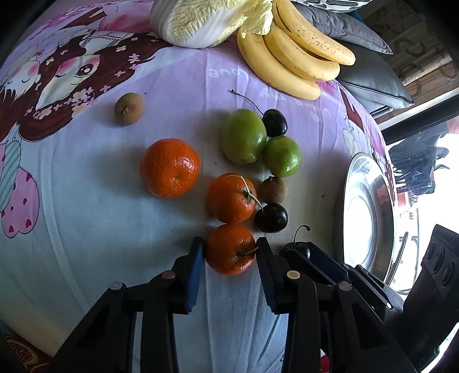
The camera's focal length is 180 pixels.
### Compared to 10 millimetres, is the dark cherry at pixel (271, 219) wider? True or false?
True

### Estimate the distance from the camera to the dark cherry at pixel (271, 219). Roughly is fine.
About 135 millimetres

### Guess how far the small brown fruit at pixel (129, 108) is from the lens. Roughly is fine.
About 105 millimetres

